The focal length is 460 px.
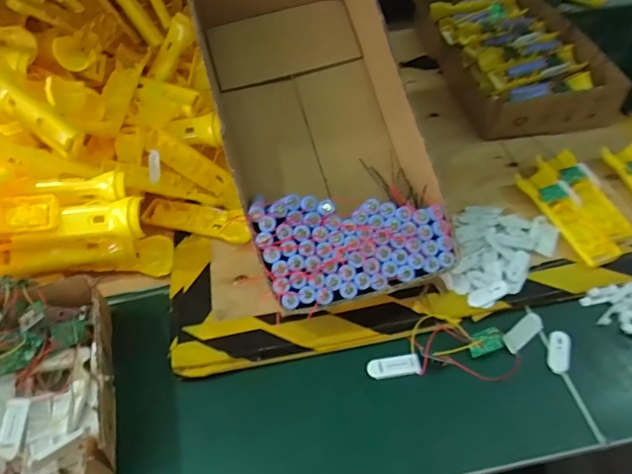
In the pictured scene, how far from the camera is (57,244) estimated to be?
56.7 cm

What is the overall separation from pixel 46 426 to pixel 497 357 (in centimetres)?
48.1

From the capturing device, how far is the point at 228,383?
516 millimetres

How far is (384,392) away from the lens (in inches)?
19.80

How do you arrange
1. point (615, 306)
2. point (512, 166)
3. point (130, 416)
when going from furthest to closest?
point (512, 166), point (615, 306), point (130, 416)

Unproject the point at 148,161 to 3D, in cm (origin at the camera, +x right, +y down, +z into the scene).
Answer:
(-23.1, -10.3, 63.3)

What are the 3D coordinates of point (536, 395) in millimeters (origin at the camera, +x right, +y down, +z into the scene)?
(235, 169, 497)

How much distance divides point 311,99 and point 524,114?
31.2cm

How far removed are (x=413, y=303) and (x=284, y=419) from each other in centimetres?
19.7

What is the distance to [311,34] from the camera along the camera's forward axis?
627mm

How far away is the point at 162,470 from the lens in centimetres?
47.1

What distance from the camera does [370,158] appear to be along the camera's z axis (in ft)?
1.954

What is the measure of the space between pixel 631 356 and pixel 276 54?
1.898ft

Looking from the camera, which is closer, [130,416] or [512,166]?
[130,416]

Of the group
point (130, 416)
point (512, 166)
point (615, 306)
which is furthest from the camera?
point (512, 166)

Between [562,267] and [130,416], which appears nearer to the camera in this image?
[130,416]

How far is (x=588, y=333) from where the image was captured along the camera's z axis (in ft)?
1.780

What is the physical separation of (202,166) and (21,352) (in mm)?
311

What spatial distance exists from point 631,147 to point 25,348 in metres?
0.857

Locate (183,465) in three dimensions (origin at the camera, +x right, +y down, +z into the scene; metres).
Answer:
(-0.135, 0.233, 0.475)

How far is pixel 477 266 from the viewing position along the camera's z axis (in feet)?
1.874

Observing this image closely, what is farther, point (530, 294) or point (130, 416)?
point (530, 294)

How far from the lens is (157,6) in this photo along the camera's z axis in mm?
725
